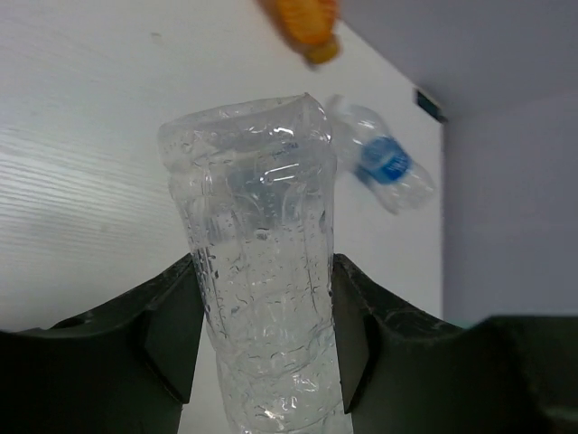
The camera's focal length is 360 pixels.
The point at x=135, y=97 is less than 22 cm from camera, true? no
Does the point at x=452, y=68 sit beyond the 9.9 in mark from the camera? yes
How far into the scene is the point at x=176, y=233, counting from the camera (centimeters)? It's about 31.5 cm away.
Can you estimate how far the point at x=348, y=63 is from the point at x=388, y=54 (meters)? The distance is about 0.108 m.
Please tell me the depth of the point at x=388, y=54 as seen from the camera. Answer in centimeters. Roughly 56.8 cm.
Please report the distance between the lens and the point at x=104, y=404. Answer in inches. Roughly 2.6 in.
